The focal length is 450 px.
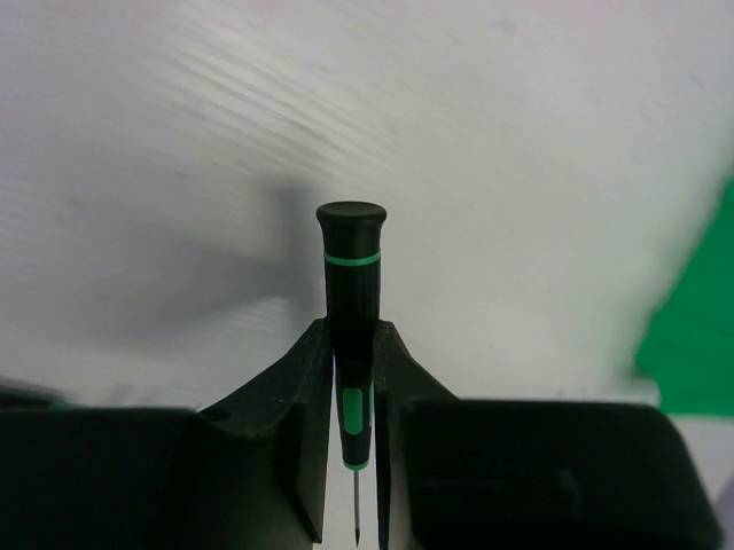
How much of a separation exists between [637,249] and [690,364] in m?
0.09

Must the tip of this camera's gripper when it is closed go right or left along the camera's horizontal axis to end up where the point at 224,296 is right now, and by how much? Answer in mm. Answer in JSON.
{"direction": "left", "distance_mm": 42}

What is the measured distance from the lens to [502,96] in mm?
168

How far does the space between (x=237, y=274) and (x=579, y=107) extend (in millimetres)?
156

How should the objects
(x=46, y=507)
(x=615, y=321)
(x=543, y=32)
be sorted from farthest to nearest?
(x=615, y=321) > (x=543, y=32) > (x=46, y=507)

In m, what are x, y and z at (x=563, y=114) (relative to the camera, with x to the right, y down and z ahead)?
(0.081, -0.070, 0.185)

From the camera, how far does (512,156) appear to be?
0.18 metres

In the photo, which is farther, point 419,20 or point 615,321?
point 615,321

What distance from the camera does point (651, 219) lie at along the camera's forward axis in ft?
0.80

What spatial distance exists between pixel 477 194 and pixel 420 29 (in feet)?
0.21

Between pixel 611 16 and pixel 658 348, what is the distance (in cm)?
20.5

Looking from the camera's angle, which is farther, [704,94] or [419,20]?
[704,94]

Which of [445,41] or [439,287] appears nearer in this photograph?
[445,41]

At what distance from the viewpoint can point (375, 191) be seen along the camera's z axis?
15.9 centimetres

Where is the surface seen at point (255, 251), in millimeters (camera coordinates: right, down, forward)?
(-38, -10, 147)

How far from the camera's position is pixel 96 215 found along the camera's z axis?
0.399ft

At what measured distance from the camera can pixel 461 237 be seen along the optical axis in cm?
18.5

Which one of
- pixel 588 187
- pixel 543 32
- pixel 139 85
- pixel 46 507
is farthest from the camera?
pixel 588 187

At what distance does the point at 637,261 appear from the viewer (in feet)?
0.83

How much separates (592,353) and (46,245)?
27.2 cm

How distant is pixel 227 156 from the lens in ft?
0.43

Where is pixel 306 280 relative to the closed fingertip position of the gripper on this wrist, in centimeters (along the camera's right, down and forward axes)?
(-1.7, -1.7, 1.0)

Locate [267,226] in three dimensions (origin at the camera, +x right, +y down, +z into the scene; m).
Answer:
(-0.033, -0.018, 0.145)

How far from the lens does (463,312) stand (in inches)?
8.00

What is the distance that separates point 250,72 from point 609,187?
0.579 feet

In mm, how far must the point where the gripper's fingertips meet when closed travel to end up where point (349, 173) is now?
53

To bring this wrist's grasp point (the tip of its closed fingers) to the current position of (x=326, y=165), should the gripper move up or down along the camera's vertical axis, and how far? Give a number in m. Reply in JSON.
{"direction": "up", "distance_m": 0.054}
